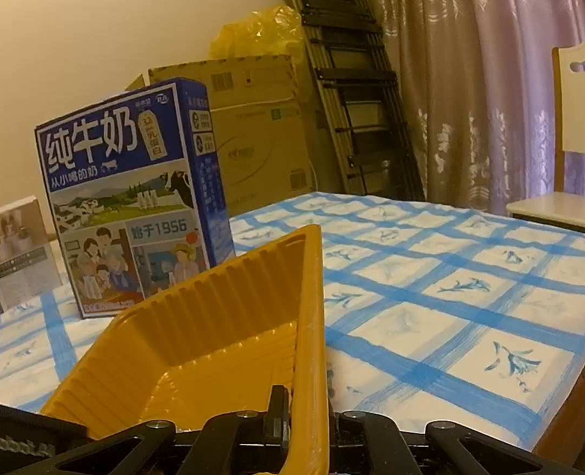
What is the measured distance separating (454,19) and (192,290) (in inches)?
64.71

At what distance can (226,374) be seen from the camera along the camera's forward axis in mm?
290

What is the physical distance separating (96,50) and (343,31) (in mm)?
1038

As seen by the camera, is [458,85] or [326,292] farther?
[458,85]

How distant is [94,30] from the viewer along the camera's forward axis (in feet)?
3.827

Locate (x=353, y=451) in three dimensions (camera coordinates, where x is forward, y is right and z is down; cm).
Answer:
(8.0, 1.3, 4.7)

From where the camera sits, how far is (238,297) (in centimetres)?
32.1

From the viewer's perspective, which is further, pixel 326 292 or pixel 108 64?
pixel 108 64

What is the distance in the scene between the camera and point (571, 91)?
3.488ft

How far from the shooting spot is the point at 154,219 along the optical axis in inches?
18.48

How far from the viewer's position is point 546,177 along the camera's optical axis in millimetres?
1291

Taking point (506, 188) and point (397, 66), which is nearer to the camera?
point (506, 188)

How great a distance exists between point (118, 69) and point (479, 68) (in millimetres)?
1355

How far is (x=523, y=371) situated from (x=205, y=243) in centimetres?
36.0

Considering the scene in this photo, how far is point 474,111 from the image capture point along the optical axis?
59.54 inches

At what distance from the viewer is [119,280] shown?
1.631ft

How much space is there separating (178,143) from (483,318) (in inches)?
14.66

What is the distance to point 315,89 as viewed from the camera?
1527 millimetres

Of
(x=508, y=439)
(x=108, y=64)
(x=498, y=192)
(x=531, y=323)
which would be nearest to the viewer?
(x=508, y=439)

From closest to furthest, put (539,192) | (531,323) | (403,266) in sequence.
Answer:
1. (531,323)
2. (403,266)
3. (539,192)

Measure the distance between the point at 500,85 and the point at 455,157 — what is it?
1.335 feet

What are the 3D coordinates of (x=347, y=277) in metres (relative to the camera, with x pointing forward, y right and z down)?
(0.517, 0.070, 0.051)

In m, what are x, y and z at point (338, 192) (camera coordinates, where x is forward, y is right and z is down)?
(1.625, 0.185, -0.184)
